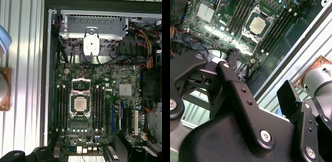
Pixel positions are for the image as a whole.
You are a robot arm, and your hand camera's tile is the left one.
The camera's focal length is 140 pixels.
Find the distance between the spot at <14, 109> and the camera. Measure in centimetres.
That's 49.0 cm.
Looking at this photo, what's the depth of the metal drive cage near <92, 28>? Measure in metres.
It's roughly 0.414 m from the lens.
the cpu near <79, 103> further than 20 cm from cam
yes
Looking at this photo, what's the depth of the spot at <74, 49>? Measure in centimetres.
50.5 cm from the camera.
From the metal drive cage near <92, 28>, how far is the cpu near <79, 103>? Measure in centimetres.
About 24.9 cm, straight-line.
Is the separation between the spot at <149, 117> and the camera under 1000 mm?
yes
